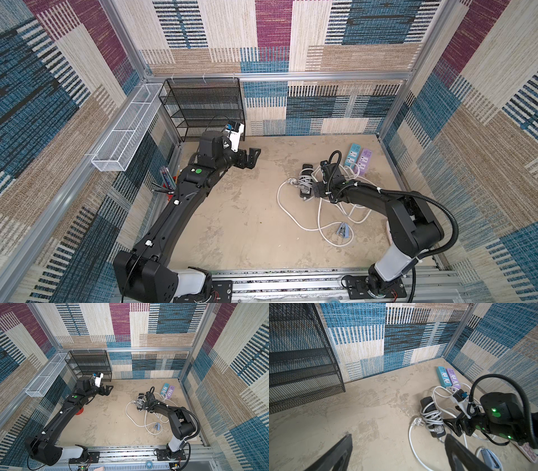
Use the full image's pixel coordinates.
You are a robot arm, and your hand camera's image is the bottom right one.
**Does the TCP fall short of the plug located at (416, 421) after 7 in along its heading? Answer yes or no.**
Yes

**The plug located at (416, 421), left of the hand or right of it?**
Right

